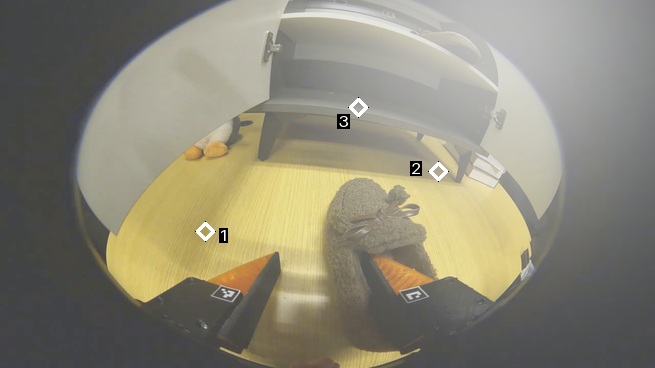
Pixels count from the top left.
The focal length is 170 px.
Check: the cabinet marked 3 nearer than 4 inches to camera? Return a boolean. False
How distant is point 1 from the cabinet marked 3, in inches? Somewhere around 13.2 inches.
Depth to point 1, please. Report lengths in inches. The depth is 6.2 inches.
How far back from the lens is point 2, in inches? Around 12.9 inches.
